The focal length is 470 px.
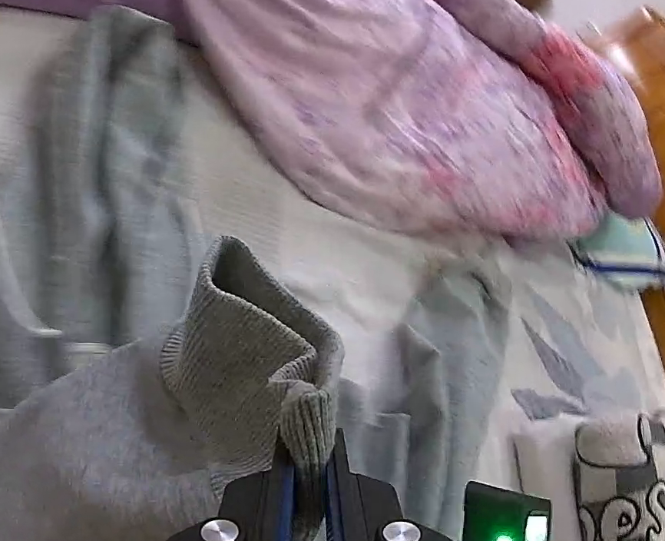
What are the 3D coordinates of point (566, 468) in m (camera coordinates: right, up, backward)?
(0.266, -0.214, -0.445)

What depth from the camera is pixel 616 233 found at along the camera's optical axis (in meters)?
0.959

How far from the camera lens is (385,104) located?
1.844 ft

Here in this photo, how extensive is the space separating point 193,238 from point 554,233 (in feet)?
1.924

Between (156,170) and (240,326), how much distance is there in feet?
0.933

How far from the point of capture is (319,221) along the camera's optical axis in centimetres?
50.1

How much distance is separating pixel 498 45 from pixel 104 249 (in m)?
0.673

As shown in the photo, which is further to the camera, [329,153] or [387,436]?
[329,153]

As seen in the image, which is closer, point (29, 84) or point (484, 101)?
point (29, 84)

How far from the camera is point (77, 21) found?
44.5cm

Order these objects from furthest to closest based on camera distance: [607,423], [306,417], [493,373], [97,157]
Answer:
[493,373] > [607,423] > [97,157] > [306,417]

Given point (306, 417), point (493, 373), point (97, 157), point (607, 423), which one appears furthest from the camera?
point (493, 373)

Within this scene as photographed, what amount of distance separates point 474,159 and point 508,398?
1.014ft

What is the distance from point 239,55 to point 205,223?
0.222m

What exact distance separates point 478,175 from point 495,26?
0.299m

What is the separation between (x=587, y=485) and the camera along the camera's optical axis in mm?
414

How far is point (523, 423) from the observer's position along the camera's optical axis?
0.524m

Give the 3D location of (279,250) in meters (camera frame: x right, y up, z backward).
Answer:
(-0.050, 0.020, -0.450)

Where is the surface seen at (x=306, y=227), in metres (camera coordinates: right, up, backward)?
(-0.027, 0.044, -0.487)

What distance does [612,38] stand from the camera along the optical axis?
1.315 m

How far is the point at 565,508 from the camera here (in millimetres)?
426

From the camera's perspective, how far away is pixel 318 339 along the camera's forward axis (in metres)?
0.138
